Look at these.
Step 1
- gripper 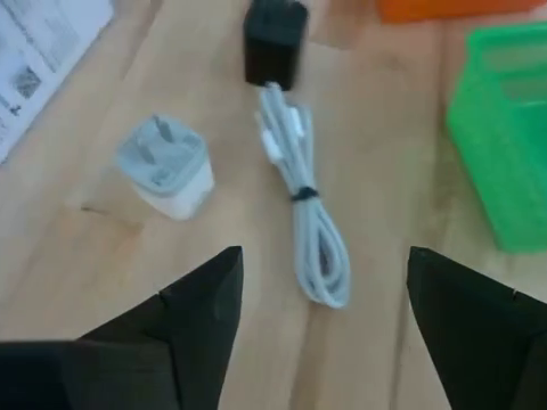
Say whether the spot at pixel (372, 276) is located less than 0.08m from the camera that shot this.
Nope
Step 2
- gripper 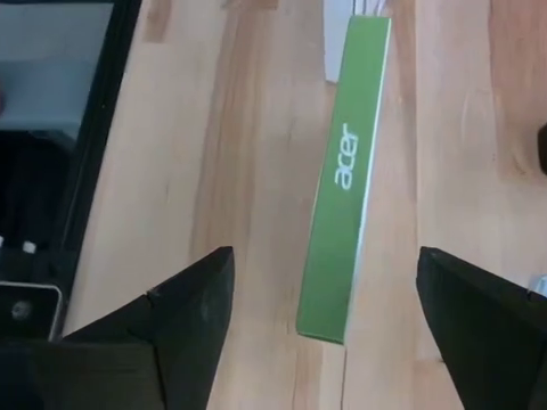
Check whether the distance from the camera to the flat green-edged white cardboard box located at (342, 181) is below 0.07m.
Nope
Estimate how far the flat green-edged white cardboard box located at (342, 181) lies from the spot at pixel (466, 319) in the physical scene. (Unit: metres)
0.056m
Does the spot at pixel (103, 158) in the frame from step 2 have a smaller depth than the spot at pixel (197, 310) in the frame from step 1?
Nope
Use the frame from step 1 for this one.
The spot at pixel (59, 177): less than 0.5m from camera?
Yep
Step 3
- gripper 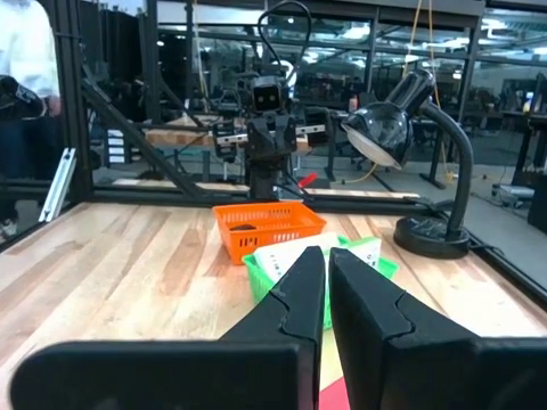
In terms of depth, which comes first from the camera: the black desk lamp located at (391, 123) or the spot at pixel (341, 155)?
The black desk lamp located at (391, 123)
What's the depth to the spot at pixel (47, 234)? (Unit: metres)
0.622m
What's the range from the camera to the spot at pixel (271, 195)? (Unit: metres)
0.767m
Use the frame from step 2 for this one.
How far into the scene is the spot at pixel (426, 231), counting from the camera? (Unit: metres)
0.194m
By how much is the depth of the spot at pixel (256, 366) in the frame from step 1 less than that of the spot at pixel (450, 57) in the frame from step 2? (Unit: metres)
0.053m
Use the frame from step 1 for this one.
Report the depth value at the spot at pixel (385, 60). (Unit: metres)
0.235m
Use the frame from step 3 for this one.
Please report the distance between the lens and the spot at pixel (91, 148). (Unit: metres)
0.777m
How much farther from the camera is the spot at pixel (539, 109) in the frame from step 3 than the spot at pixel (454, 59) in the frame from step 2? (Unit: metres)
3.253m
